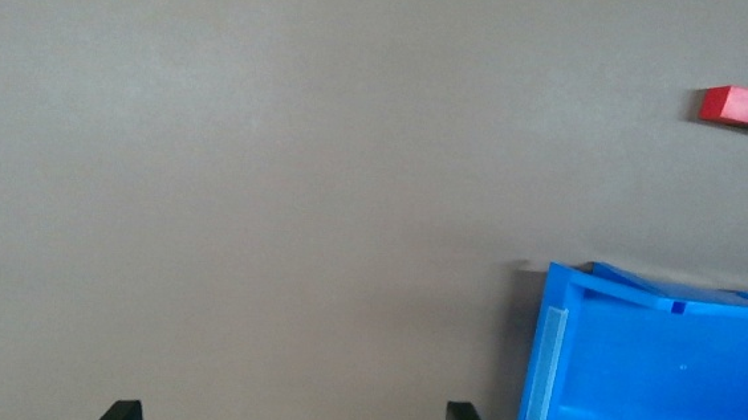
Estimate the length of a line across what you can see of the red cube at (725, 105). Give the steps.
Real size ≈ 3.5 cm
Opposite edges: (723, 121), (728, 86)
Size in pixels = √((728 − 723)² + (121 − 86)²) = 35 px
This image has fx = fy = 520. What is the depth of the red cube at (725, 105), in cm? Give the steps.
Depth = focal length × real size / size in pixels = 520 × 3.5 / 35 = 52.0 cm
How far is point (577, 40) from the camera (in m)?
0.530
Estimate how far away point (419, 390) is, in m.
0.596
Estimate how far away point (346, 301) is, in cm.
58.1
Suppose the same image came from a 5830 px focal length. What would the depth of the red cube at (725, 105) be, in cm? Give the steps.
Depth = focal length × real size / size in pixels = 5830 × 3.5 / 35 = 583.0 cm
